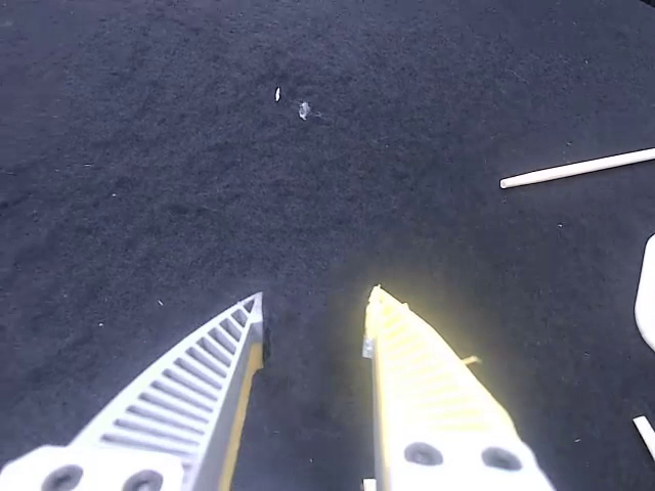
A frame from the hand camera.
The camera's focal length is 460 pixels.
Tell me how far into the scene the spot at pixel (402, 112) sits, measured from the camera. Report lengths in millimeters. ~243 mm.
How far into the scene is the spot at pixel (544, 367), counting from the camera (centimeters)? ~18.8 cm.
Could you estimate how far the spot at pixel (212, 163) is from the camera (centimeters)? ~21.1 cm.
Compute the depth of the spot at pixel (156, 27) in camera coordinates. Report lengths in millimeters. ~245 mm.
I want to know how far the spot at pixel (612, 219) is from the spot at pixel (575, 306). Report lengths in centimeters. ~5.7 cm.
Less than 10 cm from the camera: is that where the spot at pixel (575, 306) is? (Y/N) N.
